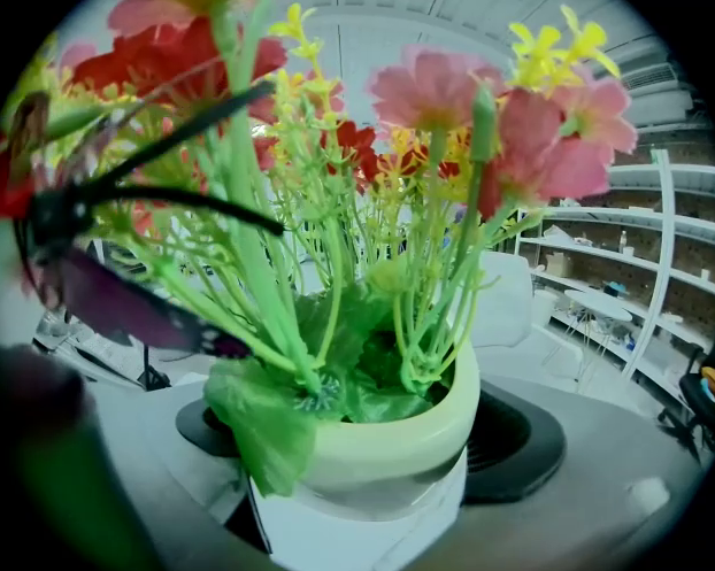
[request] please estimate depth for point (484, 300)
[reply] 0.611m
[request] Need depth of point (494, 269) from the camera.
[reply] 0.620m
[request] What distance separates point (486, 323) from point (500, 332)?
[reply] 0.106m
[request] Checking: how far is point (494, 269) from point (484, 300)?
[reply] 0.144m
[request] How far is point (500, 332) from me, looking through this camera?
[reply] 0.621m
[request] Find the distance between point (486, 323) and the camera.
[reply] 0.612m
